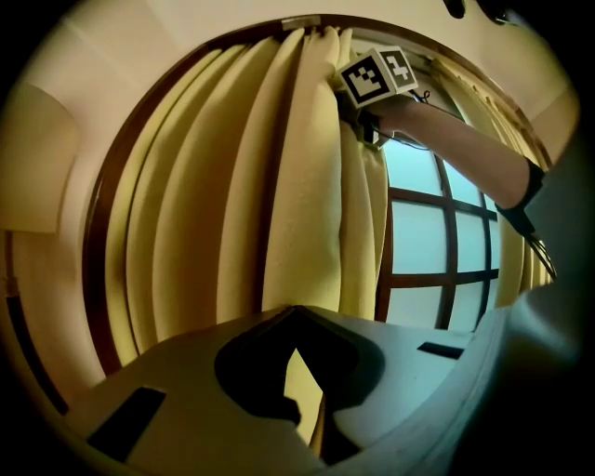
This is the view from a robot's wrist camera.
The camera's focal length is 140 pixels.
Operator: From where this photo was taken, how far away is pixel (384,294)? (Unit: cm)
Robot: 33.8 cm
Operator: Please compute the straight-line distance between pixel (413,264) and pixel (416,216). (Unit: cm)
Robot: 14.7 cm
Operator: I'd like the distance from the camera to pixel (413,264). (Unit: cm)
Robot: 33.7 cm
Operator: What's the distance to pixel (393,210) from the camera position? (Unit: cm)
Robot: 36.1 cm
Operator: What's the distance from my viewpoint to pixel (398,187)? (Unit: cm)
Robot: 36.5 cm
Operator: Please tell me the depth of pixel (416,216) as seen from the camera. (Unit: cm)
Robot: 35.1 cm
